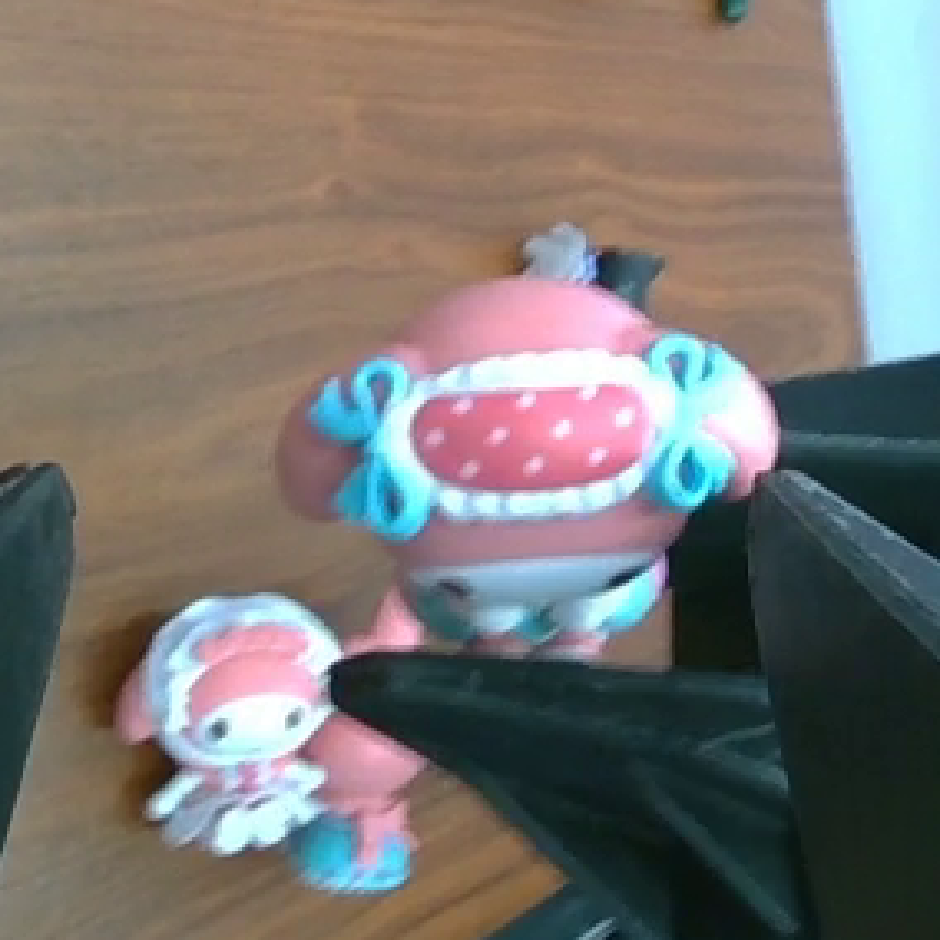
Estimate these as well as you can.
(1) Width across the pink bunny-eared toy at (226, 693), please. I need it in inches. Answer in JSON.
Solution: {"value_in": 2.0}
